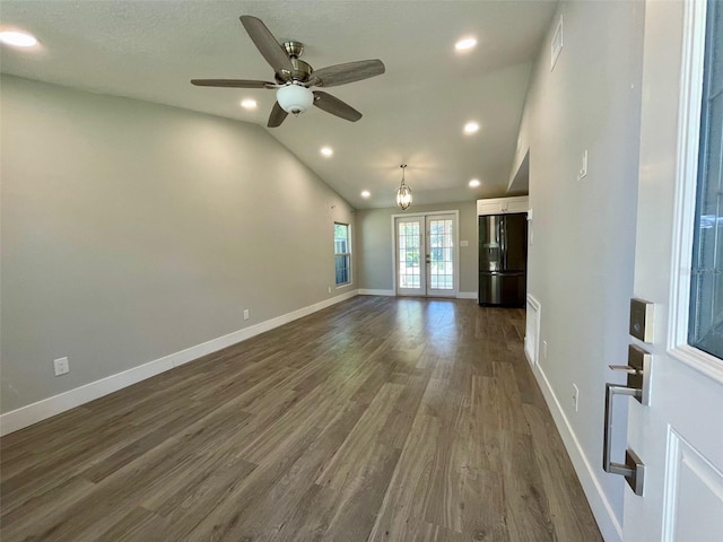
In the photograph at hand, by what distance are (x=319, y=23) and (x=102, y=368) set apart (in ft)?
10.7

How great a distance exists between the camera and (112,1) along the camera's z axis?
1.68 m

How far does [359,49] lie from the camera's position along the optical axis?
240 cm

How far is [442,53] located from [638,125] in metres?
2.07

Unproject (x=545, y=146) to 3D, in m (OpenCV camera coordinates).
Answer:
(1.45, -0.98, 2.37)

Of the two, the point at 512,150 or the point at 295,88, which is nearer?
the point at 295,88

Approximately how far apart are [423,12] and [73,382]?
12.5ft

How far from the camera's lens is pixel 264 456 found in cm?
177

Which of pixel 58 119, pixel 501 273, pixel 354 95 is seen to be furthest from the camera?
pixel 501 273

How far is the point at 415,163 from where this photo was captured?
523 cm

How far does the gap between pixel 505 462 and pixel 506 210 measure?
4.85 meters

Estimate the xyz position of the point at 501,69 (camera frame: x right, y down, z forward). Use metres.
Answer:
(1.38, -2.00, 2.99)

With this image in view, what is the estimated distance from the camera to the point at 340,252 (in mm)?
7129

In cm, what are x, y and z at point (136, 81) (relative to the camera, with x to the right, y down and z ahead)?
(-189, -159, 252)

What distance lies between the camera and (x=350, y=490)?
1.51m

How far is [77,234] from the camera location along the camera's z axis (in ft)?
8.07

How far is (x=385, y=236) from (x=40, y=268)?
6158 mm

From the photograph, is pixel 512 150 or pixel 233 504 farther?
pixel 512 150

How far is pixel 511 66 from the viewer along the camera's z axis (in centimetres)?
293

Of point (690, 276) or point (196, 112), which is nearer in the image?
point (690, 276)

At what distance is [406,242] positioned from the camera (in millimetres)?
7488

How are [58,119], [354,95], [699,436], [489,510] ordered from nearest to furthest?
[699,436]
[489,510]
[58,119]
[354,95]

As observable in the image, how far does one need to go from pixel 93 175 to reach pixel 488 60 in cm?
364
